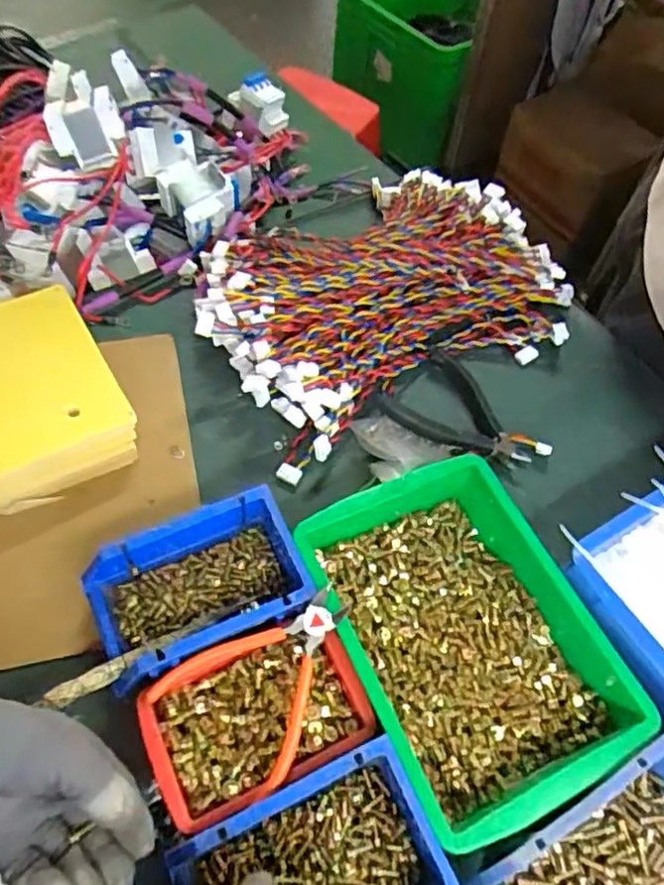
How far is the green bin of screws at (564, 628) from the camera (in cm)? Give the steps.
Edge pixels: (397, 478), (562, 806)
Physical size across the line of sight ≈ 28.8 cm
Size in the image = √((562 − 397)² + (806 − 478)²) = 367 px
Focal length ≈ 630 px
Distance = focal length × physical size / size in the image = 630 × 28.8 / 367 = 49.4 cm
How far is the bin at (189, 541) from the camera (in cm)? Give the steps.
Edge pixels: (96, 630), (291, 535)
Physical size across the line of sight ≈ 16.8 cm
Size in the image = √((291 − 96)² + (630 − 535)²) = 217 px
Distance = focal length × physical size / size in the image = 630 × 16.8 / 217 = 48.8 cm
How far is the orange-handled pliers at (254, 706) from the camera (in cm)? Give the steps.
Edge pixels: (161, 748), (338, 676)
Physical size across the line of sight ≈ 13.4 cm
Size in the image = √((338 − 161)² + (748 − 676)²) = 191 px
Distance = focal length × physical size / size in the image = 630 × 13.4 / 191 = 44.2 cm
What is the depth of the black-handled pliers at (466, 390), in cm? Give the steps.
Edge pixels: (429, 357), (532, 461)
Physical size across the line of sight ≈ 14.5 cm
Size in the image = √((532 − 429)² + (461 − 357)²) = 146 px
Distance = focal length × physical size / size in the image = 630 × 14.5 / 146 = 62.6 cm
